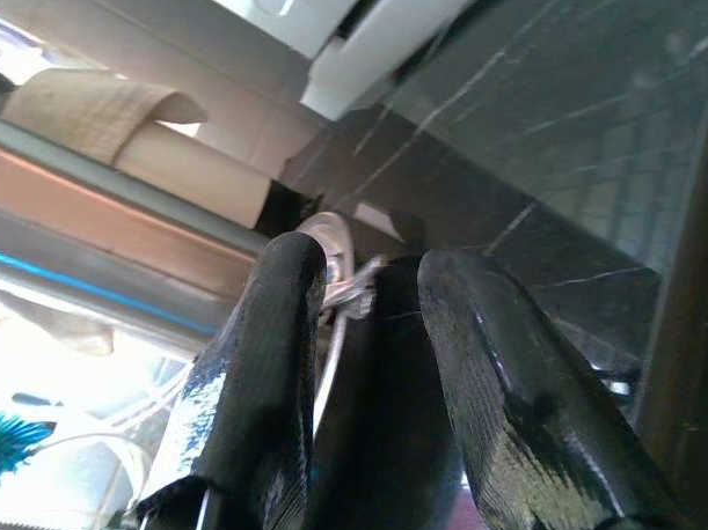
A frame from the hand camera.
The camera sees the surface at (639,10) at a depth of 13cm.
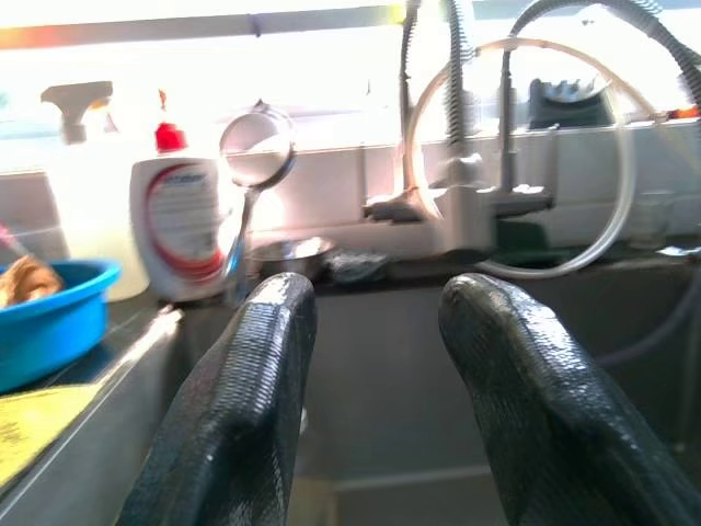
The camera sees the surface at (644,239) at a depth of 43cm.
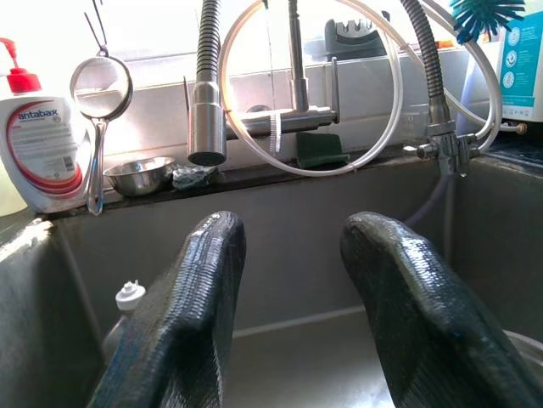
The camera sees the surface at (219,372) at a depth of 7cm.
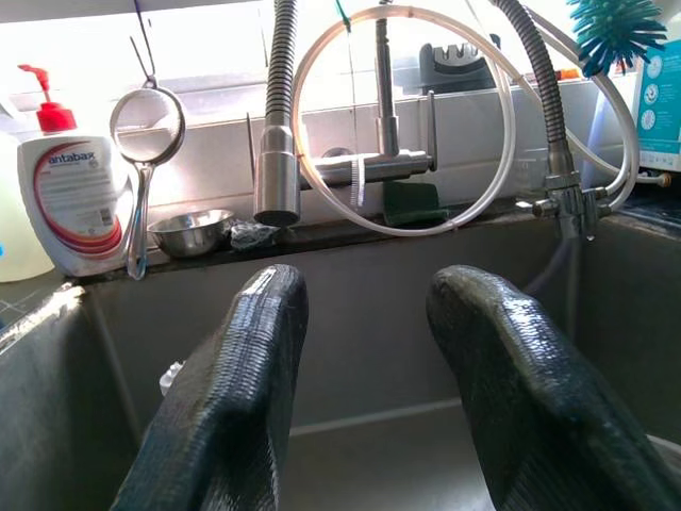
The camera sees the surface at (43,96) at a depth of 37cm.
